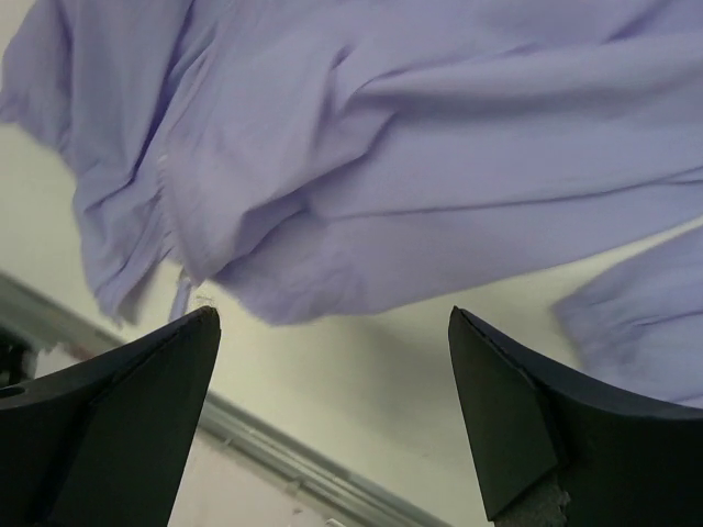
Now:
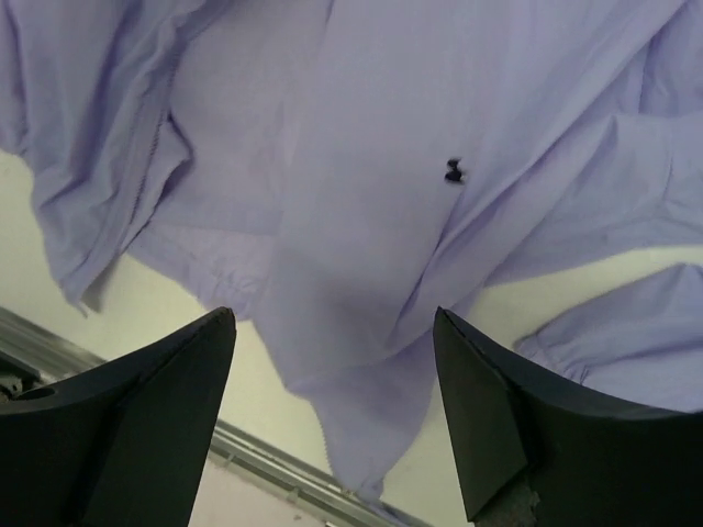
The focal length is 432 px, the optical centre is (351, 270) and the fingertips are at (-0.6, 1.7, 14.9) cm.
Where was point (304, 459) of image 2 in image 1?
[309, 445]
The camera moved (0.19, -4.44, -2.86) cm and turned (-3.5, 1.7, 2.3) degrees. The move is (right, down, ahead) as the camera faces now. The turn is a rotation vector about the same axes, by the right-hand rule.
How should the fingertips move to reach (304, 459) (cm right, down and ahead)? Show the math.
Same point in image 1: (309, 445)
Lens distortion: small
With the camera's turn undone = (309, 445) rotated by (3.5, -1.7, -2.3) degrees = (304, 417)
Disparity in y = 417 - 459 = -42 px
Pixels from centre = 417 - 270 = 147 px
Depth = (focal length * move down - pixels from centre * move ahead) / disparity = (432 * (-4.44) - 147 * (-2.86)) / (-42) = (-1918.08 - (-420.42)) / (-42) = -1497.66 / (-42) = 35.7 cm
Right of the camera ~ -3.9 cm
Down from the camera ~ 15.8 cm
Offset = (right, down, depth) - fingertips = (-3.9, 15.8, 35.7) - (-0.6, 1.7, 14.9) = (-3.3, 14.1, 20.8) cm
Between the fingers? no
